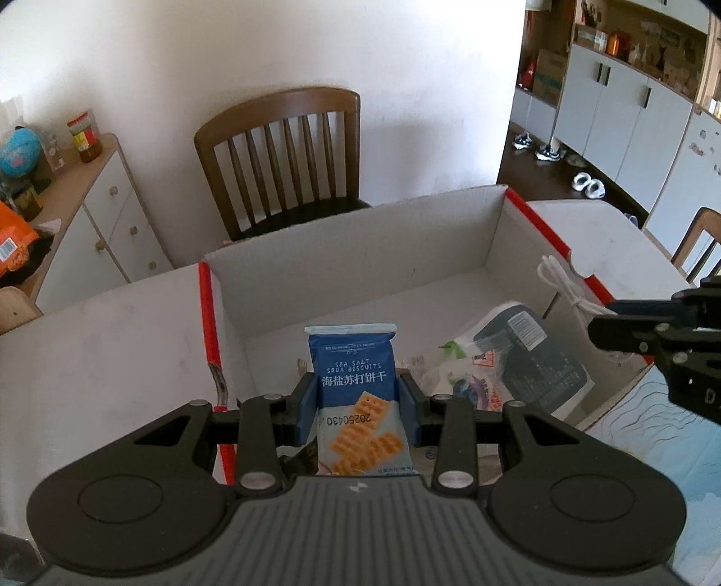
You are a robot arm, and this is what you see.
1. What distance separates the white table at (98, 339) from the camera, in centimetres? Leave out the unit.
31.5
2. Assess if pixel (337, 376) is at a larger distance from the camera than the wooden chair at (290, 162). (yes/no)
No.
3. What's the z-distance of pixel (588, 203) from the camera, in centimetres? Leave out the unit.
46.2
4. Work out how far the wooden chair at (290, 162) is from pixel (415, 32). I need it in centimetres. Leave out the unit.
54.0
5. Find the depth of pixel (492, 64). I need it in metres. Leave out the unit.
0.845
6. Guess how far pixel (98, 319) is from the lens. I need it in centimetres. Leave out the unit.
33.4
